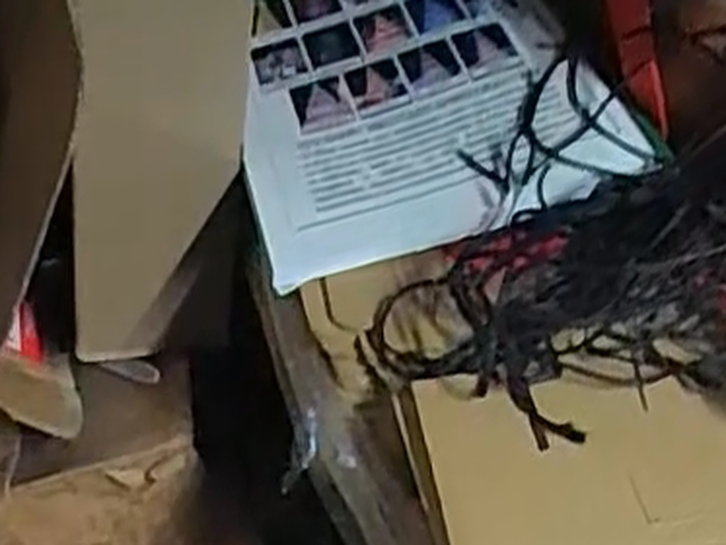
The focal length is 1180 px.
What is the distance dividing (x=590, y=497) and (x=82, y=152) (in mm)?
371

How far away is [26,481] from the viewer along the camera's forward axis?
518 mm

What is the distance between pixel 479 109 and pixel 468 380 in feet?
0.438

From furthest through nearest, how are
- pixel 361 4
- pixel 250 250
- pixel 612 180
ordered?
1. pixel 361 4
2. pixel 250 250
3. pixel 612 180

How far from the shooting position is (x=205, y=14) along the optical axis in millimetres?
510

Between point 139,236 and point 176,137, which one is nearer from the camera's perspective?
point 176,137

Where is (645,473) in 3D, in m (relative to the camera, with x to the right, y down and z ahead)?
(0.089, 0.064, 0.376)

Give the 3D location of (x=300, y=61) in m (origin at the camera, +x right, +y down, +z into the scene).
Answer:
(-0.029, -0.097, 0.541)

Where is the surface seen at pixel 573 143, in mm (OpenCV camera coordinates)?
(82, -50, 462)

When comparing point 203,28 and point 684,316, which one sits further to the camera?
point 203,28

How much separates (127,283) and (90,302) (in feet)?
0.111

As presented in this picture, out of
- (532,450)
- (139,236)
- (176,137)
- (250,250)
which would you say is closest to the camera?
(532,450)

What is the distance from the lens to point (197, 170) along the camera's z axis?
68.2 cm

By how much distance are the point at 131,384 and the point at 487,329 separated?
0.198m

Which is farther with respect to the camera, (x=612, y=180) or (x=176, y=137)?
(x=176, y=137)

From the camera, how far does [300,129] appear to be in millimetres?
508

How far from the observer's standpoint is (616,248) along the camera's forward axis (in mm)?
429

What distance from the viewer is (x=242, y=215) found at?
0.500m

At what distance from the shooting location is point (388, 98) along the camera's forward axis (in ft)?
1.686

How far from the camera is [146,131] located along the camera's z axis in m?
0.625

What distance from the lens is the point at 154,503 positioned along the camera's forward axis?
52.6 centimetres

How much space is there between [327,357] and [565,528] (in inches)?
4.55

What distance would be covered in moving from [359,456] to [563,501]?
0.080 meters
